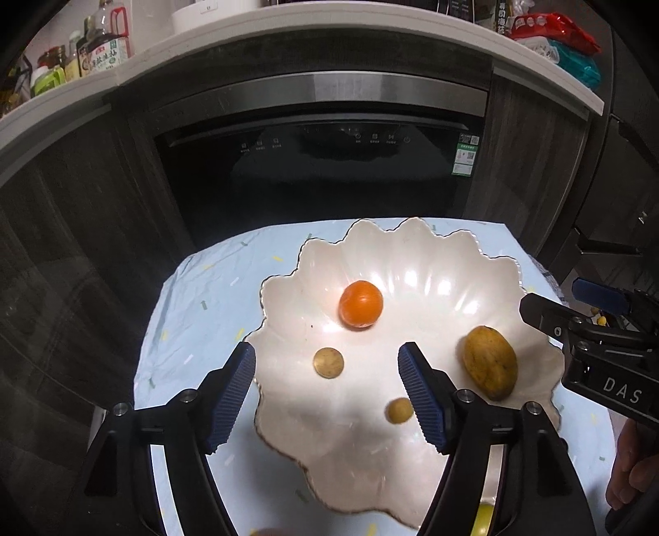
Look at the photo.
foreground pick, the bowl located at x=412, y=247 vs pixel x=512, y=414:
pixel x=512, y=414
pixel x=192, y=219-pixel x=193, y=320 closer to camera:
pixel x=193, y=320
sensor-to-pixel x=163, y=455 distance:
160 millimetres
